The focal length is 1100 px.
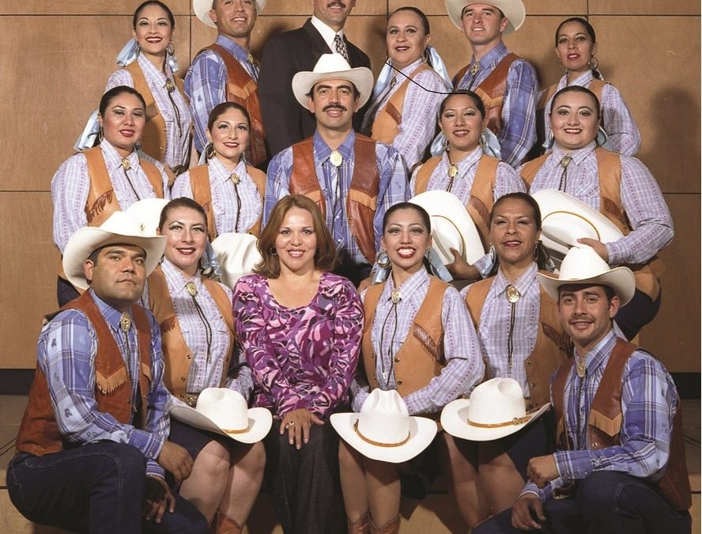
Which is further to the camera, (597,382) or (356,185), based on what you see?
(356,185)

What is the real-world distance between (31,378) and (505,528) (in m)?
3.42

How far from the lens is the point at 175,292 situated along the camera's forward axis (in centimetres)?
397

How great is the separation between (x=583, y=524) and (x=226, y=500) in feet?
3.70

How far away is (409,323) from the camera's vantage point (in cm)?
390

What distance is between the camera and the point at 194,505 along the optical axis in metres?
3.37

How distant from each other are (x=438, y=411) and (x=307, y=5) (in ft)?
9.98

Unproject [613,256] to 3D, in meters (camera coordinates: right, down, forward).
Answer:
(0.99, -0.04, 4.14)

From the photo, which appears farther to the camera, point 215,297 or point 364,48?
point 364,48

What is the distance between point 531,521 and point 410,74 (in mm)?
2455

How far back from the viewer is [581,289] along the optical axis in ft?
11.1

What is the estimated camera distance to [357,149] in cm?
451

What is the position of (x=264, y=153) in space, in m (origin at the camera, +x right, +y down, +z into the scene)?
(-0.40, -0.52, 5.06)

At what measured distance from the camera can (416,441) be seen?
3506 mm

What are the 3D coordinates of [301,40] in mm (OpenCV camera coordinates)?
(-228, -1045, 5074)

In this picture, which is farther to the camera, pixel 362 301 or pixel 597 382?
pixel 362 301

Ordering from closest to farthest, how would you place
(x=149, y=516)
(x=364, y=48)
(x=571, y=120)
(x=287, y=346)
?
(x=149, y=516) → (x=287, y=346) → (x=571, y=120) → (x=364, y=48)

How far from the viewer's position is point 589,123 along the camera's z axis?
4449 millimetres

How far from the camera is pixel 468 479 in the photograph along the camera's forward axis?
356cm

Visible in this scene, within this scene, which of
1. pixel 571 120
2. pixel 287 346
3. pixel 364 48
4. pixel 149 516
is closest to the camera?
pixel 149 516

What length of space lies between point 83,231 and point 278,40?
6.76 feet

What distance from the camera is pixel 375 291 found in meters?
4.02

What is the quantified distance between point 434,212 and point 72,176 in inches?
58.1
